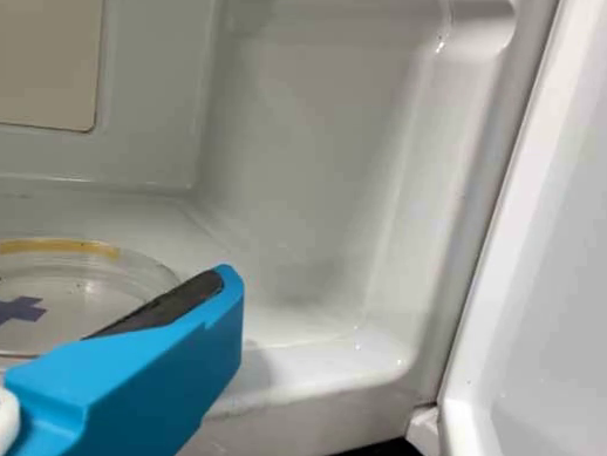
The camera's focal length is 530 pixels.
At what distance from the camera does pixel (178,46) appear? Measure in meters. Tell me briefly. Somewhere near 0.370 m.
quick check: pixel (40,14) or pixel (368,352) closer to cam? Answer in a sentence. Pixel (368,352) is nearer the lens.
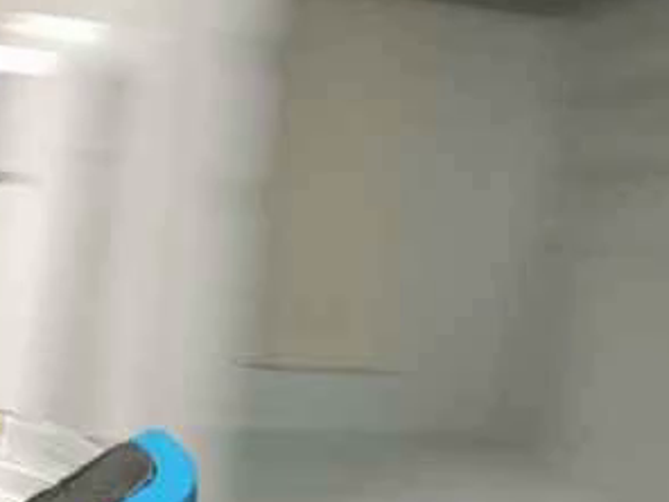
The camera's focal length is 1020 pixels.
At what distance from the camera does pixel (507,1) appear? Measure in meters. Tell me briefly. Somewhere near 0.627 m.
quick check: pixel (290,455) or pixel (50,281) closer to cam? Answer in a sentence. Pixel (50,281) is nearer the lens.
